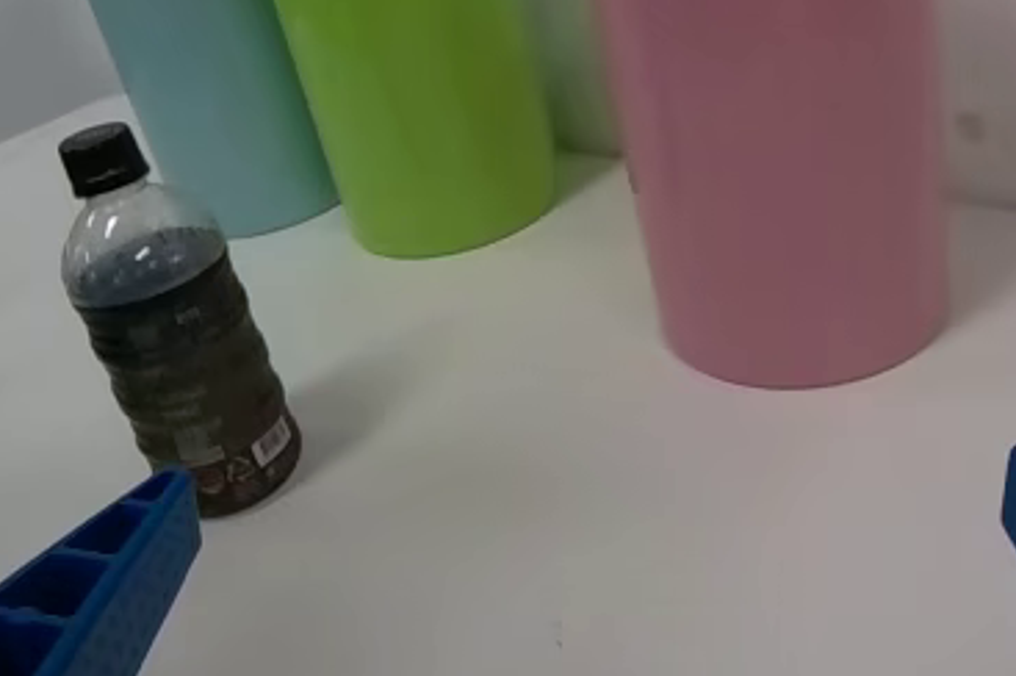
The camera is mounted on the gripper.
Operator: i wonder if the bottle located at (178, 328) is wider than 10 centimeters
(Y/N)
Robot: N
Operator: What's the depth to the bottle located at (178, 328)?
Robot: 46.3 centimeters
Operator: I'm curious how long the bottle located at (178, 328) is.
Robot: 18.7 centimeters
